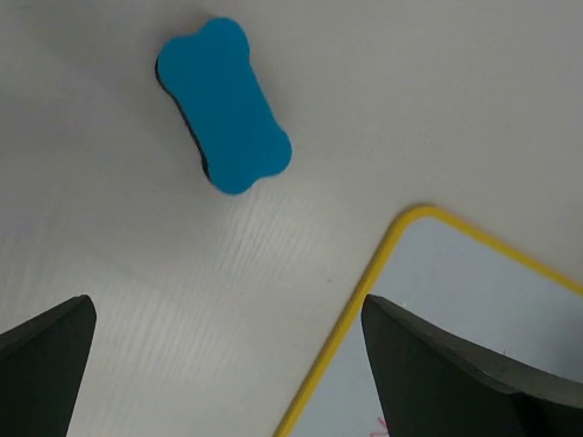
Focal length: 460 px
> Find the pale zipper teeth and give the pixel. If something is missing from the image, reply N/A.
N/A
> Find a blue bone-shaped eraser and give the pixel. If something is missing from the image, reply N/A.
[225, 104]
